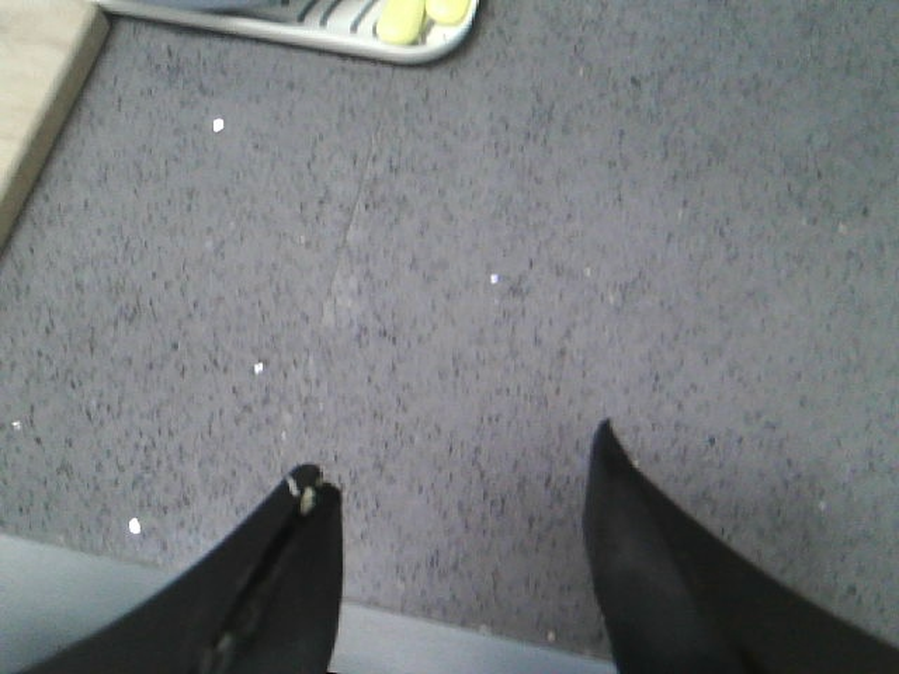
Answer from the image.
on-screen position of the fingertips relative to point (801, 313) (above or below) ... below
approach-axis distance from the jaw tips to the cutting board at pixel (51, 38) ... 28.1 centimeters
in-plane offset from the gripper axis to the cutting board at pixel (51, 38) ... left: 20.4 centimeters; up: 8.1 centimeters
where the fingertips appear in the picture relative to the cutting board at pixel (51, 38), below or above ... below
